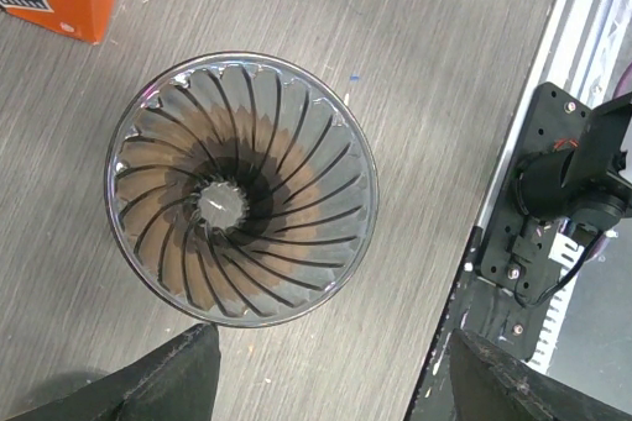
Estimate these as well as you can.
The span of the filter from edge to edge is one hundred eight millimetres.
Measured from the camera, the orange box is three hundred thirteen millimetres away.
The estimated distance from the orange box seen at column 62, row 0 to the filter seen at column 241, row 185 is one hundred sixty-six millimetres.
